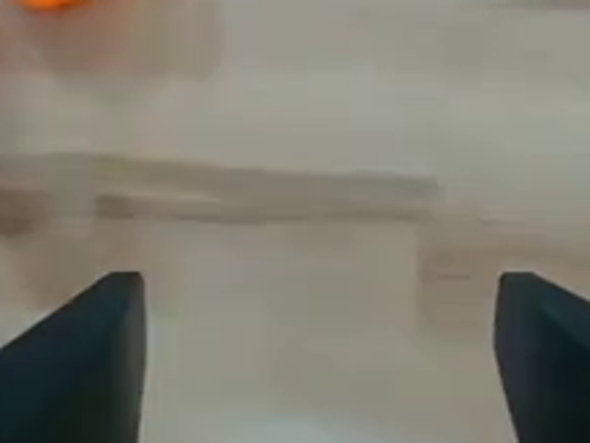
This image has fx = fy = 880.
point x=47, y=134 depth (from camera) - 331 mm
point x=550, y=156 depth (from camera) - 309 mm
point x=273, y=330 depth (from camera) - 314 mm
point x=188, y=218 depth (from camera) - 321 mm
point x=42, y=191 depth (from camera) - 329 mm
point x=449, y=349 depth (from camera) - 306 mm
